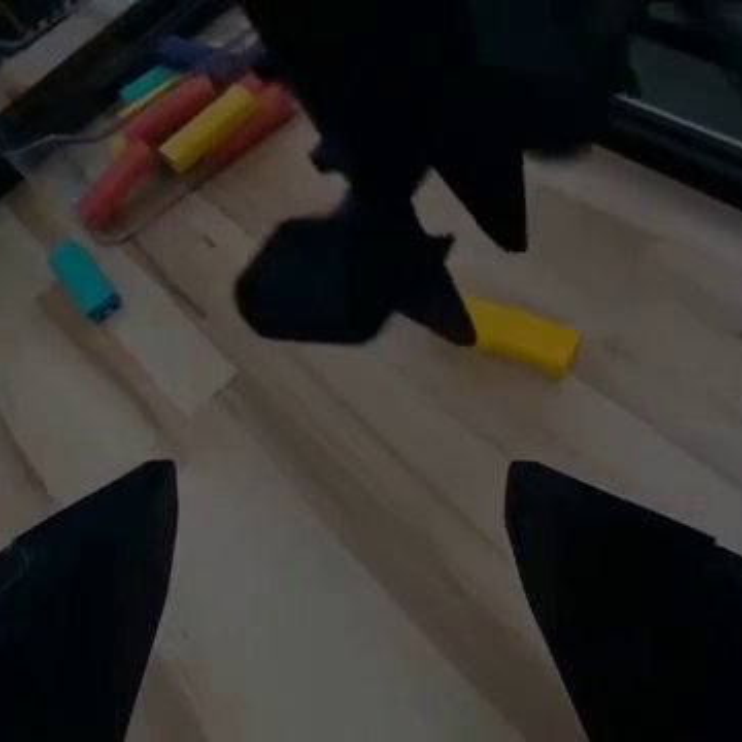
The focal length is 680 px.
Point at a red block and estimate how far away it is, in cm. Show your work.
Position in the image: (124, 174)
Endpoints: (85, 224), (148, 145)
Apparent size = √((148 - 85)² + (224 - 145)²) = 101 px
True size ≈ 7.6 cm
Distance = focal length × true size / apparent size = 680 × 7.6 / 101 = 51.2 cm
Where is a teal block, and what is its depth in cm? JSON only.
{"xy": [75, 268], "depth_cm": 48.0}
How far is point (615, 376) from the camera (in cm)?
33.6
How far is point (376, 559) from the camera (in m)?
0.33
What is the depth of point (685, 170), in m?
0.37
